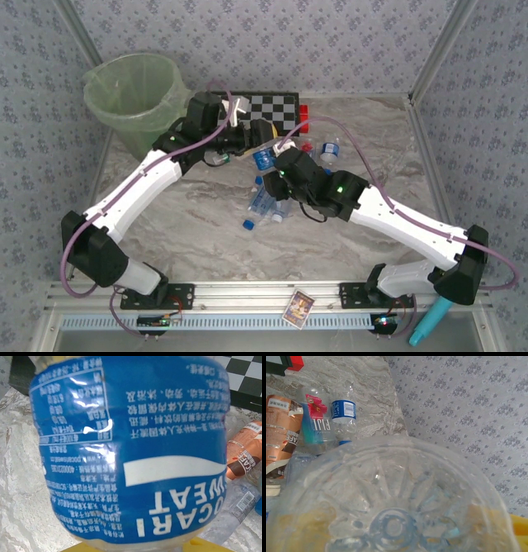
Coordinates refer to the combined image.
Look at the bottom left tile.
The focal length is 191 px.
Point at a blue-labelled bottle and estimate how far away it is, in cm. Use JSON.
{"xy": [132, 453], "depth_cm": 4.8}
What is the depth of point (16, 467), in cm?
43.1
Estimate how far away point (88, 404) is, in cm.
4.7
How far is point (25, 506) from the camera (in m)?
0.389
